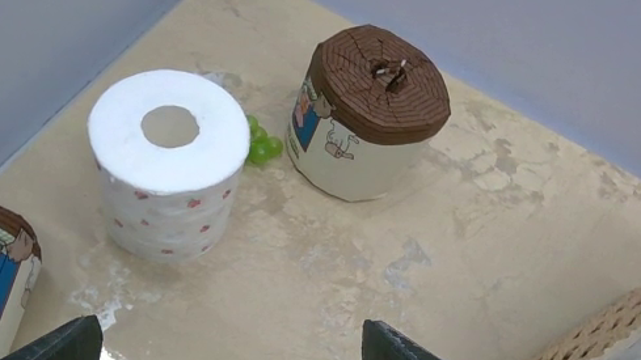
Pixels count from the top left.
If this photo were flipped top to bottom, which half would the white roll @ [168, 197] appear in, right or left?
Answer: left
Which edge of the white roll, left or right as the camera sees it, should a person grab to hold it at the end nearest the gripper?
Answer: right
